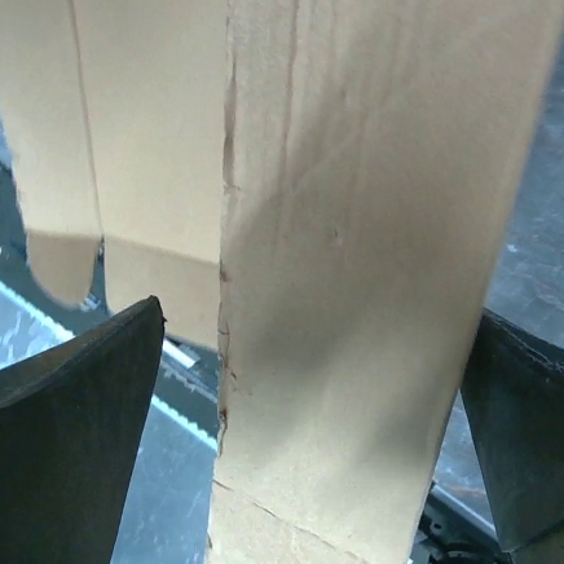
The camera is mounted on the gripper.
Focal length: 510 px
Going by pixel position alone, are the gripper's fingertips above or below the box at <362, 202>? below
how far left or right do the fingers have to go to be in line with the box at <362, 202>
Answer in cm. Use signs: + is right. +1.3
